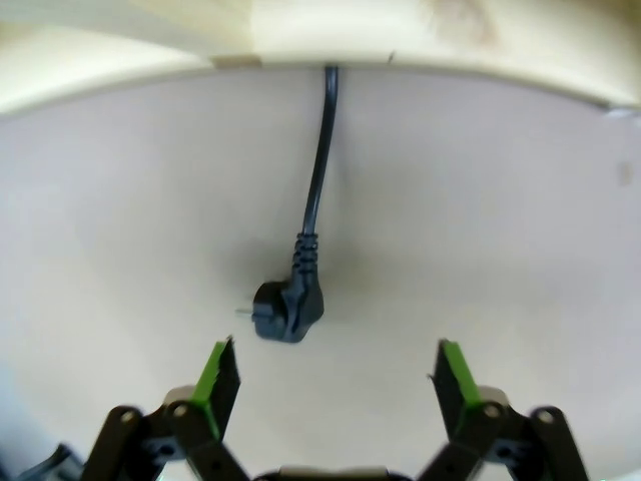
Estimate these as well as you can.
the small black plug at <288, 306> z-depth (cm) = 20.3
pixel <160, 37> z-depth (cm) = 8.3
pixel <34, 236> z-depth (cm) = 24.6
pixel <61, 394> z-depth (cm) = 31.0
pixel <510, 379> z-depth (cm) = 23.8
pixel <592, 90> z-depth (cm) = 11.4
